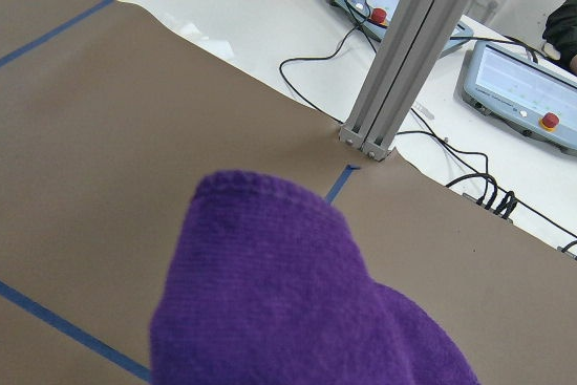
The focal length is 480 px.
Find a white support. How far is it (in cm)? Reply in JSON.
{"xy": [423, 25], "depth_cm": 48.7}
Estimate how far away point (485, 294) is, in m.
0.569
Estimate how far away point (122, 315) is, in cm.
43.4
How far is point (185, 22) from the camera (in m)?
0.846
